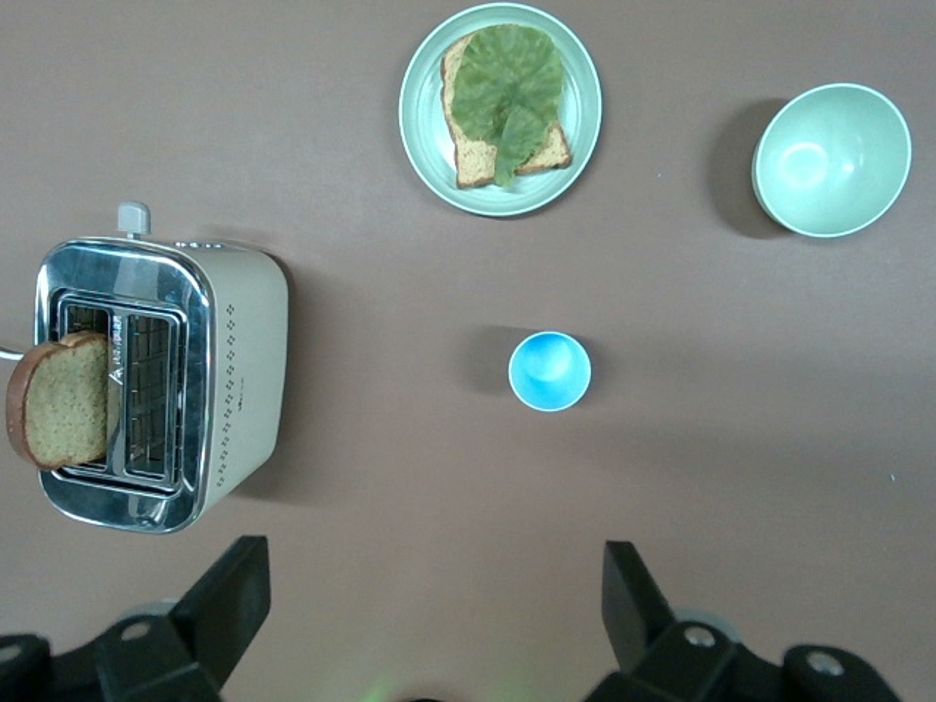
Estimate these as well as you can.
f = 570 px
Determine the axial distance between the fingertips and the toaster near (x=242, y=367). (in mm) Approximately 354 mm.
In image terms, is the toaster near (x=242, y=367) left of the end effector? yes
